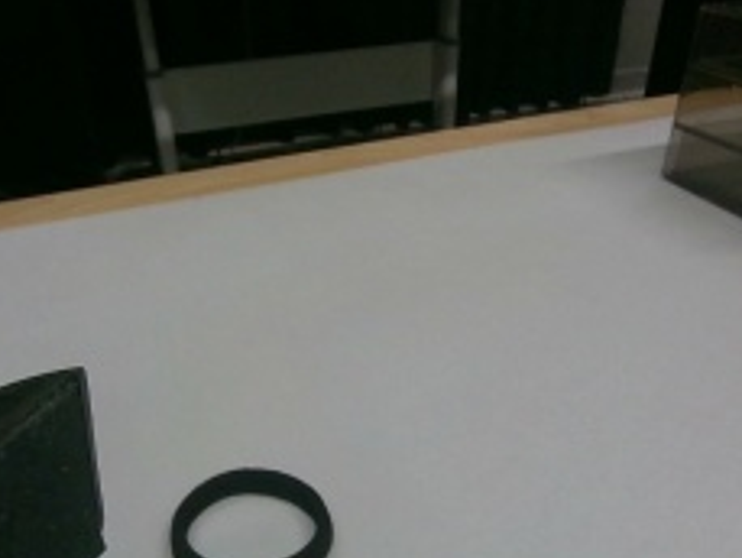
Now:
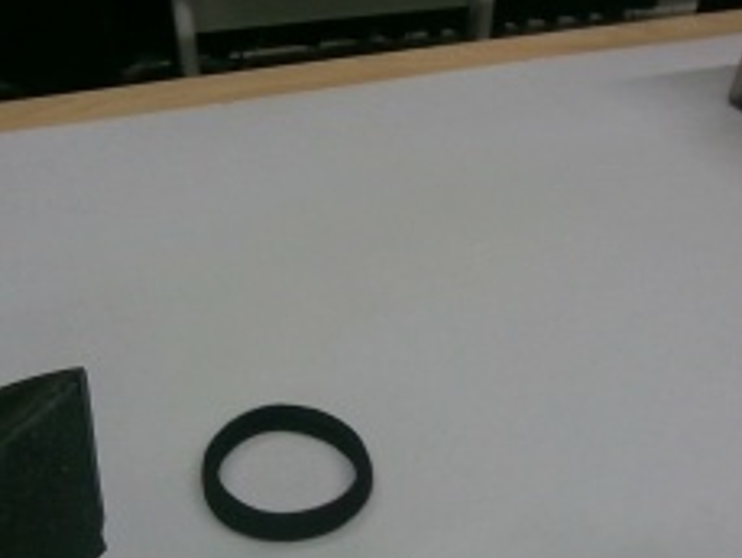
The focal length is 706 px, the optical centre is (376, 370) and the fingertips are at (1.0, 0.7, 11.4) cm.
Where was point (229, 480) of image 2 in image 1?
[196, 540]
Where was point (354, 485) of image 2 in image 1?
[315, 540]
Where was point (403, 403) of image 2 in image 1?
[362, 464]
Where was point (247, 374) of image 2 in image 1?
[215, 443]
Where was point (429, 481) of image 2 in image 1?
[386, 535]
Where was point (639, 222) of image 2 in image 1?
[584, 287]
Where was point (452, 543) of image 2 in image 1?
out of view
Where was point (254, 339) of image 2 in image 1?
[221, 409]
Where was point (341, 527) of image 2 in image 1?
out of view
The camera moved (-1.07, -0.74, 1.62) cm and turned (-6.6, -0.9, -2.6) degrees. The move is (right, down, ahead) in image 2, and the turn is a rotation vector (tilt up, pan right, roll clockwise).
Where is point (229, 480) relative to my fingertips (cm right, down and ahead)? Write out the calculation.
Same point in image 1: (196, 540)
Lens distortion: small
Without the rotation = (196, 540) rotated by (6.6, 0.9, 2.6) degrees = (206, 448)
Shift in y = 448 - 480 = -32 px
Pixels from centre = 448 - 370 = 78 px
Depth = (focal length * move down - pixels from centre * move ahead) / shift = (706 * (-0.74) - 78 * 1.62) / (-32) = (-522.44 - 126.36) / (-32) = -648.8 / (-32) = 20.3 cm
Right of the camera = (x - centre x) * depth / focal length = (229 - 376) * 20.3 / 706 = -4.2 cm
Down from the camera = (y - centre y) * depth / focal length = (480 - 370) * 20.3 / 706 = 3.2 cm
Offset = (right, down, depth) - fingertips = (-4.2, 3.2, 20.3) - (1.0, 0.7, 11.4) = (-5.2, 2.5, 8.9) cm
Between the fingers? no
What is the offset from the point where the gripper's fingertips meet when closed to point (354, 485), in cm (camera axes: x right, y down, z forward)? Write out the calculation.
Same point in image 1: (315, 540)
Lens distortion: small
Without the rotation = (315, 540) rotated by (6.6, 0.9, 2.6) degrees = (322, 453)
Shift in x = 322 - 354 = -32 px
Pixels from centre = 322 - 376 = -54 px
Depth = (focal length * move right - pixels from centre * move ahead) / shift = (706 * (-1.07) - (-54) * 1.62) / (-32) = (-755.42 - (-87.48)) / (-32) = -667.94 / (-32) = 20.9 cm
Right of the camera = (x - centre x) * depth / focal length = (354 - 376) * 20.9 / 706 = -0.7 cm
Down from the camera = (y - centre y) * depth / focal length = (485 - 370) * 20.9 / 706 = 3.4 cm
Offset = (right, down, depth) - fingertips = (-0.7, 3.4, 20.9) - (1.0, 0.7, 11.4) = (-1.7, 2.7, 9.5) cm
Between the fingers? no
